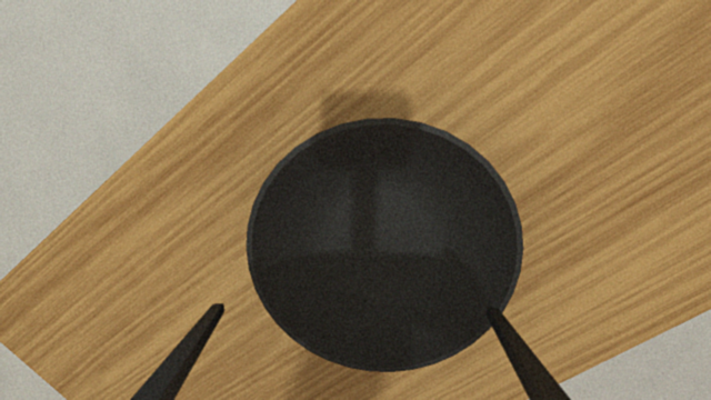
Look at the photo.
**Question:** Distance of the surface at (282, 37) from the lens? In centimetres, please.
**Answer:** ~18.1cm

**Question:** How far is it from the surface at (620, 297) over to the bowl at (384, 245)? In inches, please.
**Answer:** ~6.2in

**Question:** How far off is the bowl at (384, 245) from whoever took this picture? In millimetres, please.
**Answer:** ~206mm

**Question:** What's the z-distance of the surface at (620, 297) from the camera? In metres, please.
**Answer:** ~0.210m

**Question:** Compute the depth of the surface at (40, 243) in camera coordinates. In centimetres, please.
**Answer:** ~22.8cm

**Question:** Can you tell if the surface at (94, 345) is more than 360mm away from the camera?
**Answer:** no

